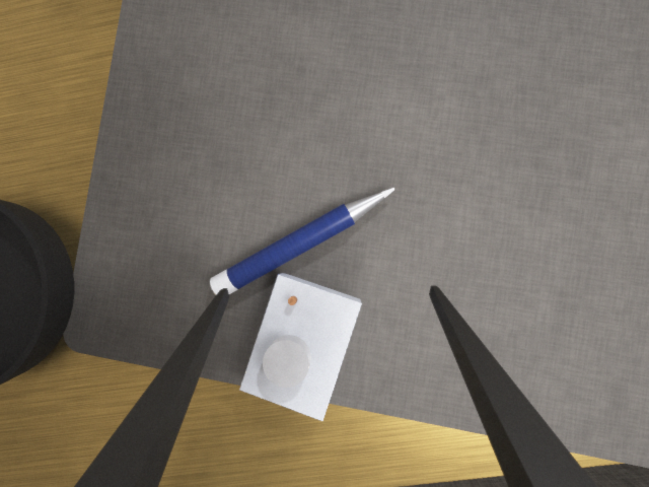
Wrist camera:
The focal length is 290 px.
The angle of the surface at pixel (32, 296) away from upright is 90 deg.
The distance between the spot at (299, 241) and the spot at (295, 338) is 6 cm.
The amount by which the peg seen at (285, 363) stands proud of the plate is 1 cm.
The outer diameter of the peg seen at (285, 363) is 3 cm.
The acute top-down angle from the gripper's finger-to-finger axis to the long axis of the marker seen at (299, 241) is 28 deg.
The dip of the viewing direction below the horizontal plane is 86 deg.
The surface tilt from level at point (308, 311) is 0 deg.
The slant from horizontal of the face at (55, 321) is 83 deg.
